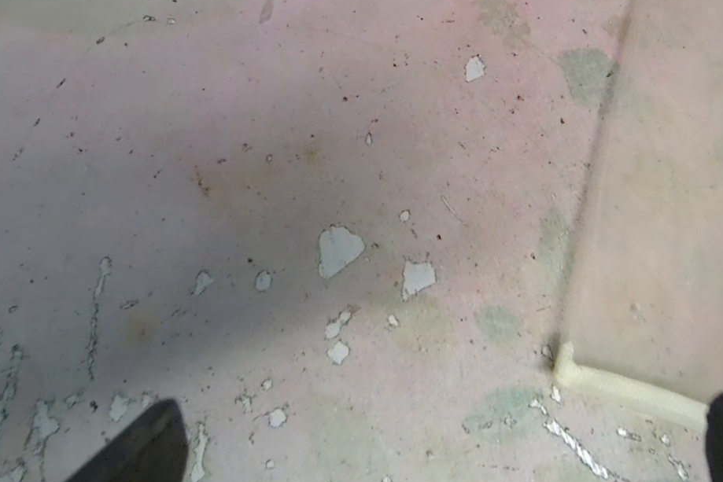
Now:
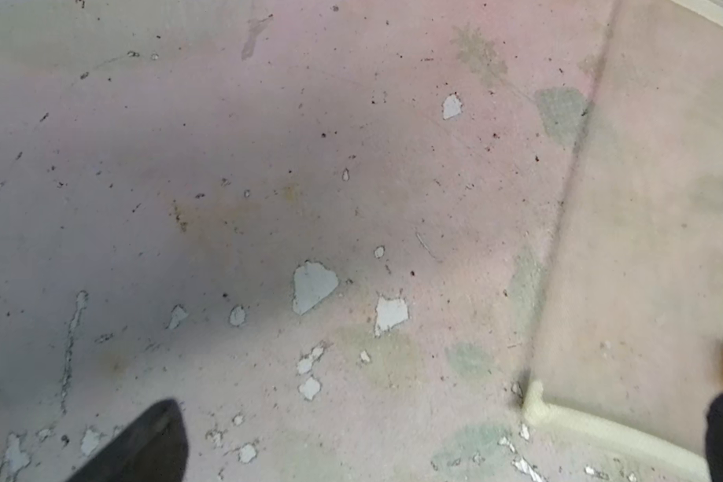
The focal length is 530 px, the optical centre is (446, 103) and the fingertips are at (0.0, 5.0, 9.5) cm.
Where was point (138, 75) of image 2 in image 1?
[155, 39]
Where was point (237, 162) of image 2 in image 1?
[258, 126]
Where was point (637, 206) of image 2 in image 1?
[664, 167]
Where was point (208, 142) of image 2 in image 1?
[228, 107]
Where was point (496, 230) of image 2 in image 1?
[522, 193]
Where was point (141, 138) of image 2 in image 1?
[160, 103]
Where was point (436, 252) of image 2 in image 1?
[462, 215]
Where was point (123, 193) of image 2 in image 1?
[143, 159]
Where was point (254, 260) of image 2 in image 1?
[278, 225]
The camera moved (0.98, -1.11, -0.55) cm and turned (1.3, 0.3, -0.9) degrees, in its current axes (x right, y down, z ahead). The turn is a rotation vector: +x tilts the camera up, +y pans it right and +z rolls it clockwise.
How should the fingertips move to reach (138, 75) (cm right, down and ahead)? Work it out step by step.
Same point in image 1: (155, 39)
Lens distortion: small, but non-square pixels can throw off triangulation
Depth ≈ 23.9 cm
Right of the camera = (x − centre x) × depth / focal length = (138 − 446) × 23.9 / 530 = -13.9 cm
Down from the camera = (y − centre y) × depth / focal length = (75 − 103) × 23.9 / 530 = -1.3 cm
From the fingertips = (right, down, depth) − fingertips = (-13.9, -1.3, 23.9) − (0.0, 5.0, 9.5) = (-13.9, -6.3, 14.4) cm
Between the fingers? no
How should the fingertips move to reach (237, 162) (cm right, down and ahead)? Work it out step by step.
Same point in image 1: (258, 126)
Lens distortion: small, but non-square pixels can throw off triangulation
Depth ≈ 23.6 cm
Right of the camera ≈ -9.3 cm
Down from the camera ≈ 2.4 cm
From the fingertips = (right, down, depth) − fingertips = (-9.3, 2.4, 23.6) − (0.0, 5.0, 9.5) = (-9.3, -2.6, 14.1) cm
Between the fingers? no
